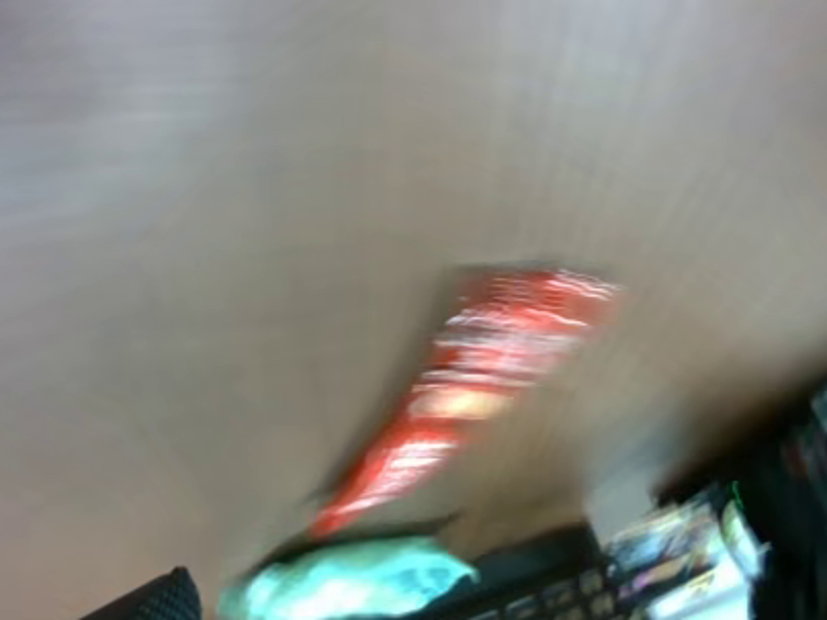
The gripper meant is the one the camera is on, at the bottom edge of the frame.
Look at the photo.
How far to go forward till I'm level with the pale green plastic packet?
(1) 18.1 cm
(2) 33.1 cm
1
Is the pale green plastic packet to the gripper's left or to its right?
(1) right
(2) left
2
